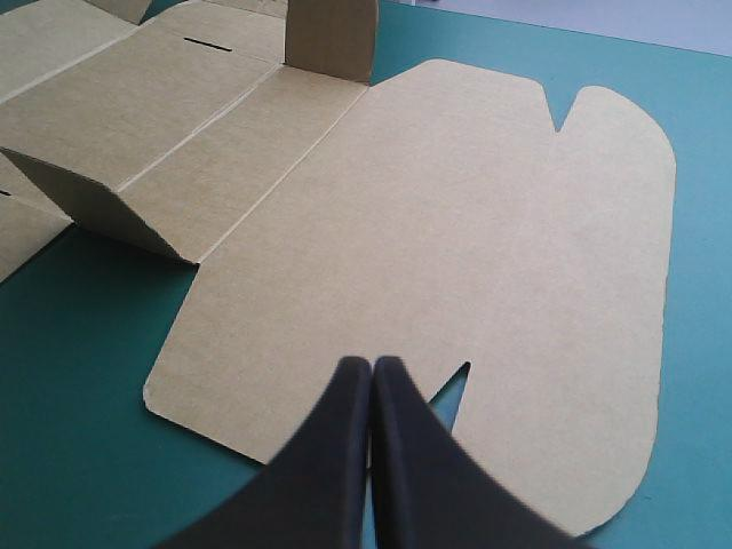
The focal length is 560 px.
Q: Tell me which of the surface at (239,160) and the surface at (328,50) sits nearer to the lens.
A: the surface at (239,160)
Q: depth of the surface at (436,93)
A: 21.0 in
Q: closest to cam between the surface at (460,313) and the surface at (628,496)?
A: the surface at (628,496)
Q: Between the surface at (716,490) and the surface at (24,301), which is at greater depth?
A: the surface at (24,301)
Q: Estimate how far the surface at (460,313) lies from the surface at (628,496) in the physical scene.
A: 5.0 in
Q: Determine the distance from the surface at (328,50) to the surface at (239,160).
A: 6.2 in
